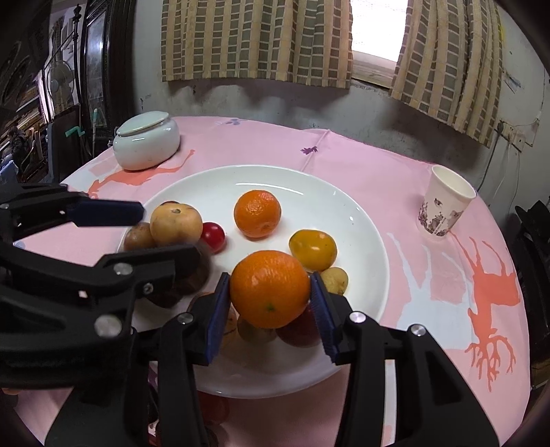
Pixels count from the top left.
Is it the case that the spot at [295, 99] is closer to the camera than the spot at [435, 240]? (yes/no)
no
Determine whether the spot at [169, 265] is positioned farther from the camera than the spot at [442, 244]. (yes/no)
no
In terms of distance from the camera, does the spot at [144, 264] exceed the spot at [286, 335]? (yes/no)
no
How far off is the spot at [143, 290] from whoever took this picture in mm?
62 mm
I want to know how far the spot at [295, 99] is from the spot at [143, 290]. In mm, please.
930 mm
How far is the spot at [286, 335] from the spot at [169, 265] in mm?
92 mm
